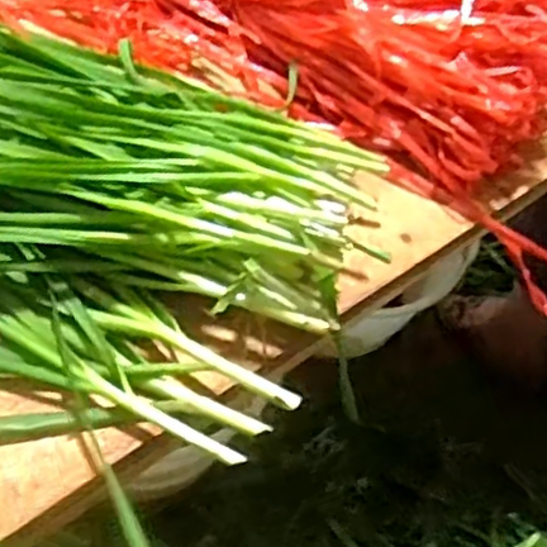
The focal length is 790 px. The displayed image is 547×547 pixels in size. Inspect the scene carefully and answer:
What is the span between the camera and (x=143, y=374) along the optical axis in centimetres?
37.4

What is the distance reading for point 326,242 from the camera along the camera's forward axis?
38.2 cm

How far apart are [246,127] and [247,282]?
0.110 m

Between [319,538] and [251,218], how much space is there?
0.553 metres

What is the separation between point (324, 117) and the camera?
513 mm

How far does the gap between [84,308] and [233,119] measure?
0.478 feet

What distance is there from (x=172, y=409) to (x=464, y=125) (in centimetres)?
24.0

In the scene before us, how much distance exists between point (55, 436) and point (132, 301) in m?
0.076

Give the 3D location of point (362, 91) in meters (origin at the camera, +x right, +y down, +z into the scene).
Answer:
(0.054, -0.112, 0.498)

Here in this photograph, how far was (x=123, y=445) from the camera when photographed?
0.356 meters

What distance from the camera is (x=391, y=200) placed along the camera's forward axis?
487 mm

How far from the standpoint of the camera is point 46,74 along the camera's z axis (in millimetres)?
440

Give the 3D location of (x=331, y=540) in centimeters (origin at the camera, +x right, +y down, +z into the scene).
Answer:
(5.8, 27.8, 83.0)

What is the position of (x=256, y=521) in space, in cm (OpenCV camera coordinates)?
(-2.2, 28.9, 92.1)

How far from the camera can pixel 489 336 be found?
1184 millimetres

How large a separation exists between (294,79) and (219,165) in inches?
5.80

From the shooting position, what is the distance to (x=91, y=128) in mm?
398

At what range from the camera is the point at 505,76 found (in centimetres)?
48.0
